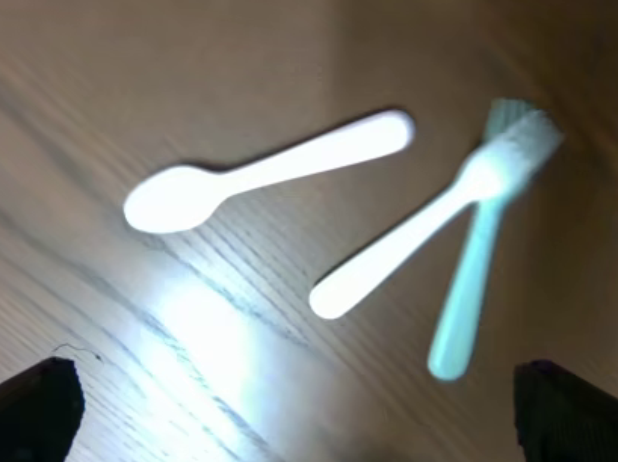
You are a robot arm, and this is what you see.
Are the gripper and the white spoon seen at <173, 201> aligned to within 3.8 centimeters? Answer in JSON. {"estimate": false}
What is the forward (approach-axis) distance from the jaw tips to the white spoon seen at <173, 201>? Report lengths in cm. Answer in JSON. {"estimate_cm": 18.0}
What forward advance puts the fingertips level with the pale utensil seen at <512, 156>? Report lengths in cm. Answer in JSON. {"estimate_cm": 17.5}
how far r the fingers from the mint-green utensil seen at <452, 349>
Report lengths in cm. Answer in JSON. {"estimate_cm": 21.4}
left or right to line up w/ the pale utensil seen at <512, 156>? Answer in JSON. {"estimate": "right"}
